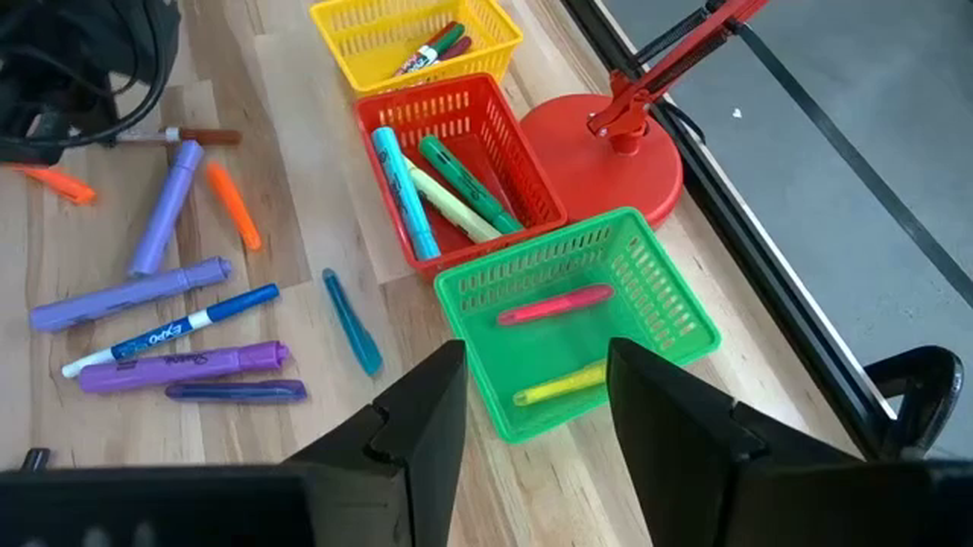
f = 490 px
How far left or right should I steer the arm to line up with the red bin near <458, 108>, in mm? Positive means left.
43
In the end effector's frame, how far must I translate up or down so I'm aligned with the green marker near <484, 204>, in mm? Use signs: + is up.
-29
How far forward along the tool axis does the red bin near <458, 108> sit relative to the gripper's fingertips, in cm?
33.3
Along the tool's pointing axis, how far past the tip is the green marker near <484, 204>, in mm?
280
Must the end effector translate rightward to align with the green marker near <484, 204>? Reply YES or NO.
NO
